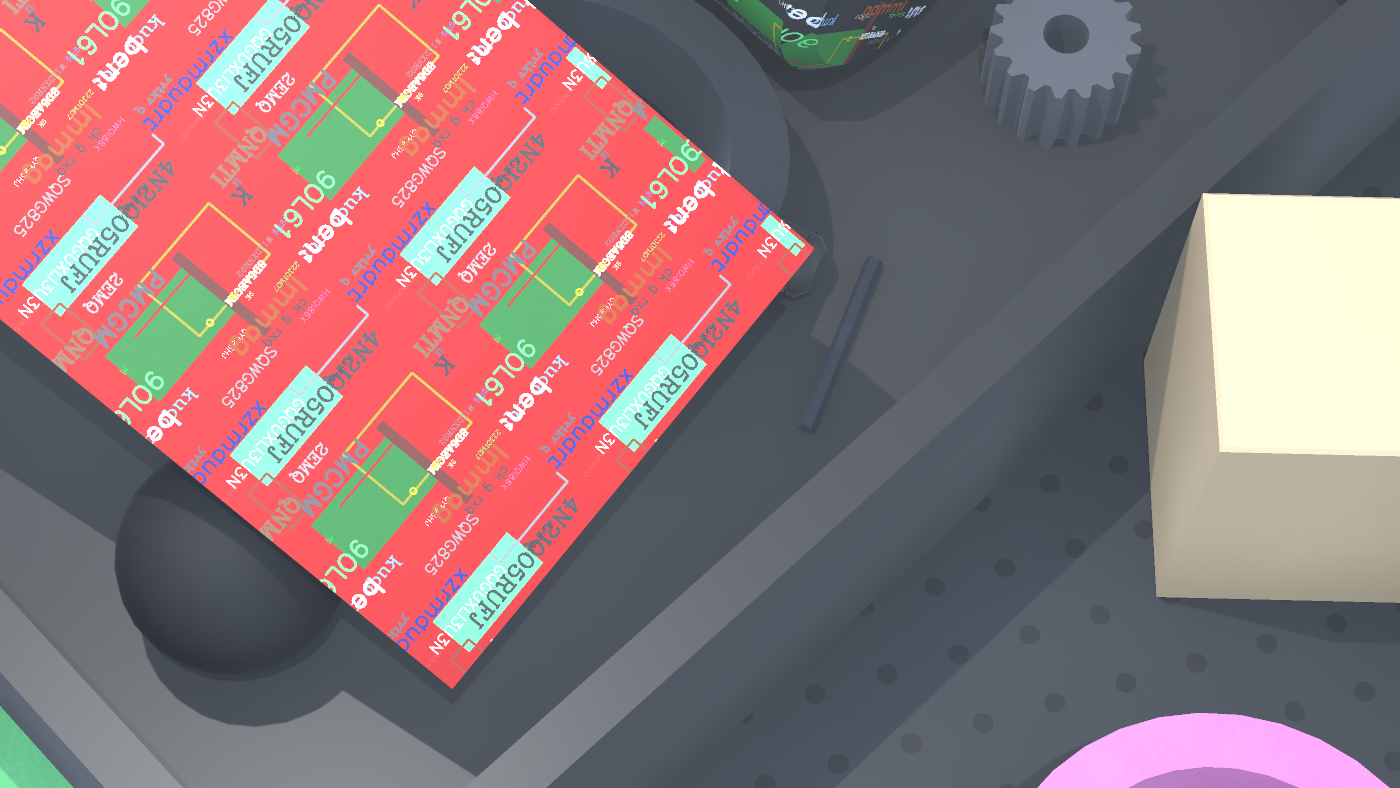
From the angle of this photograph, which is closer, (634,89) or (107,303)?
(107,303)

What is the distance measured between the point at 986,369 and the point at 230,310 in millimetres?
161

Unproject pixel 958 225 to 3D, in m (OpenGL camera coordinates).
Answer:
(0.064, 0.042, -0.692)

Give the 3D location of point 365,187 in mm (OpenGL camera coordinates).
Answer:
(-71, 44, -587)

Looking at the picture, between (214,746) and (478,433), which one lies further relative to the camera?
(214,746)

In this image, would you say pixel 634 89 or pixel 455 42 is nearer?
pixel 455 42

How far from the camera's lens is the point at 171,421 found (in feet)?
1.902

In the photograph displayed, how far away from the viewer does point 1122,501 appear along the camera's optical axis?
2.177 ft

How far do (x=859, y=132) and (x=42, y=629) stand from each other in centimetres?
23.5

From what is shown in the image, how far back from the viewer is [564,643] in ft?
2.110

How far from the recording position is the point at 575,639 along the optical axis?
25.34 inches

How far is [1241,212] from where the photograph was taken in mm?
602

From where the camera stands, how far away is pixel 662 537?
2.149 feet

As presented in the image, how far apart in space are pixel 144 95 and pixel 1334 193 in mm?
302

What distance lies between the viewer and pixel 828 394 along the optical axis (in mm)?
669

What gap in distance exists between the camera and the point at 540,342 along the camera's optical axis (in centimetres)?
59.3

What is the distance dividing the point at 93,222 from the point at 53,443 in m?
0.102
